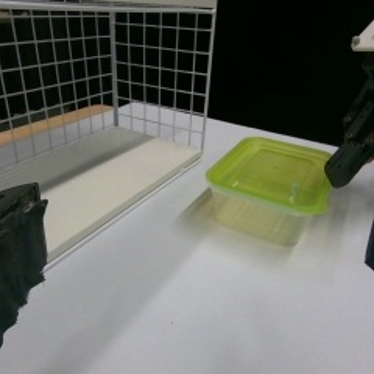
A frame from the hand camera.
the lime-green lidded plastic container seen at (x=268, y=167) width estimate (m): 0.11
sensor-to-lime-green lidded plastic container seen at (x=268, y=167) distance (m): 0.39
